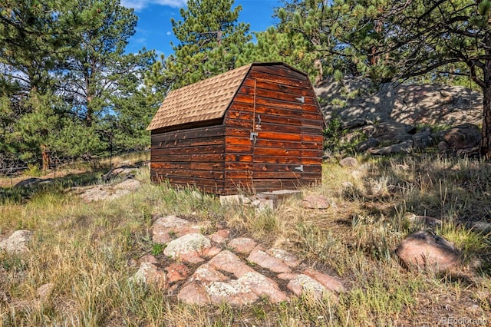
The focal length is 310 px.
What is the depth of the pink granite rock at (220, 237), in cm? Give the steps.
Edge pixels: (211, 241), (230, 231)
True size ≈ 38.2 cm
Apparent size = √((230 − 211)² + (241 − 231)²) = 21 px
Depth = focal length × true size ÷ apparent size = 310 × 38.2 ÷ 21 = 563.9 cm
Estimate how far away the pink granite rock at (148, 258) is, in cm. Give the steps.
Edge pixels: (138, 259), (157, 259)
True size ≈ 29.8 cm
Apparent size = 157 − 138 = 19 px
Depth = focal length × true size ÷ apparent size = 310 × 29.8 ÷ 19 = 486.2 cm
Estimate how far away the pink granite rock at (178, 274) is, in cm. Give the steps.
Edge pixels: (164, 270), (189, 270)
True size ≈ 35.4 cm
Apparent size = 189 − 164 = 25 px
Depth = focal length × true size ÷ apparent size = 310 × 35.4 ÷ 25 = 439.0 cm
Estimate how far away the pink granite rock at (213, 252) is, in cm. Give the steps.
Edge pixels: (203, 257), (220, 247)
True size ≈ 31.9 cm
Apparent size = √((220 − 203)² + (257 − 247)²) = 20 px
Depth = focal length × true size ÷ apparent size = 310 × 31.9 ÷ 20 = 494.4 cm
